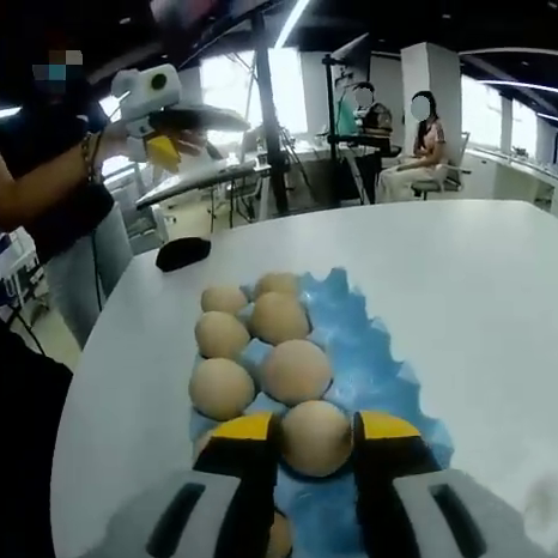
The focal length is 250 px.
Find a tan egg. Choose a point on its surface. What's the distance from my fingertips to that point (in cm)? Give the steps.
Where the fingertips would meet: pixel (337, 397), depth ~ 12.8 cm
Tan egg: pixel (297, 368), depth ~ 13.6 cm
Ahead = object depth - fingertip depth = 13.6 - 12.8 = 0.8 cm
Right of the fingertips ~ -2.2 cm
Down from the fingertips ~ -1.5 cm
Distance = sqrt(ahead**2 + right**2 + down**2) = sqrt(0.8**2 + (-2.2)**2 + (-1.5)**2) = 2.8 cm
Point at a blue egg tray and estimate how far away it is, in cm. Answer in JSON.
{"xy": [372, 382], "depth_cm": 15.9}
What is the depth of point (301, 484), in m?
0.102
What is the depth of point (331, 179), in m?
1.933
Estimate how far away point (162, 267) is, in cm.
35.2
